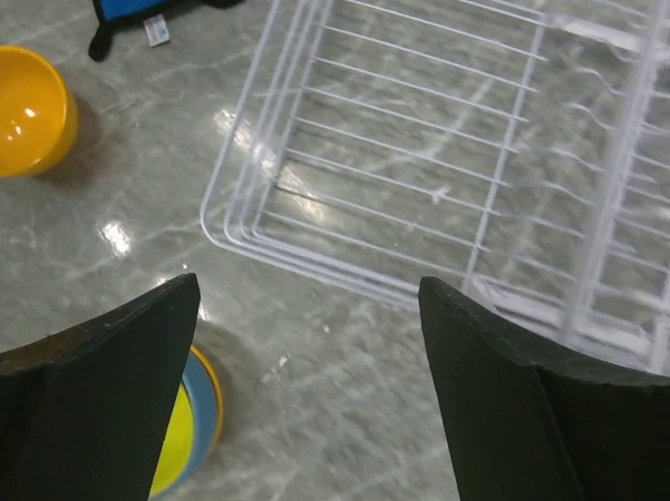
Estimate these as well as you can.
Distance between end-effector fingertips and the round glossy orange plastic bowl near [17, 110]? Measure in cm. About 38.9 centimetres from the round glossy orange plastic bowl.
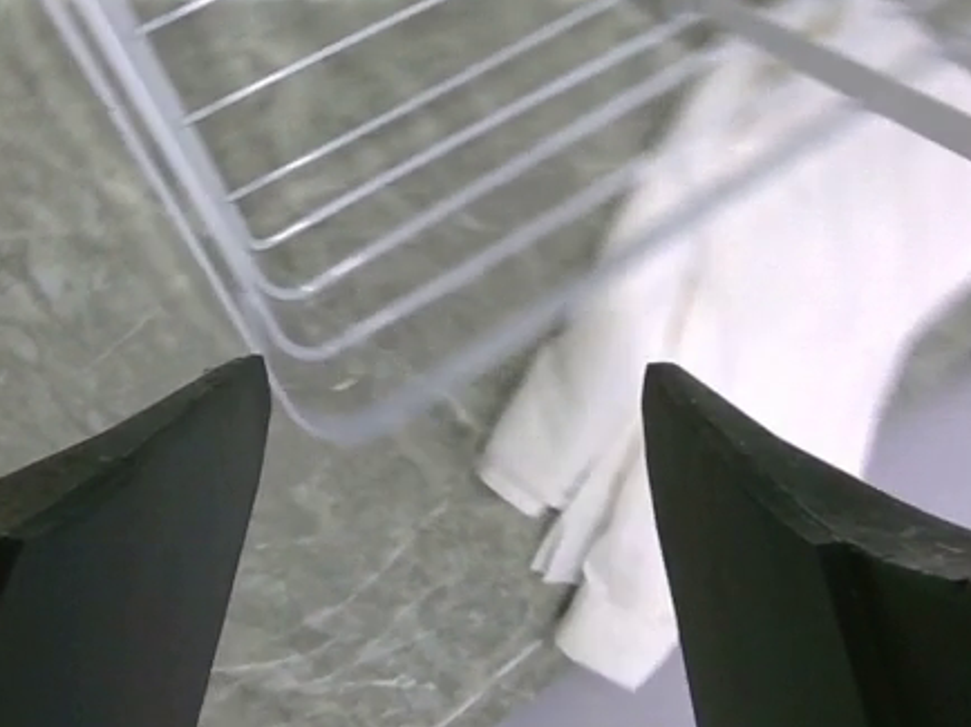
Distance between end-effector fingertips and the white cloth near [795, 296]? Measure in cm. About 34.4 centimetres from the white cloth.
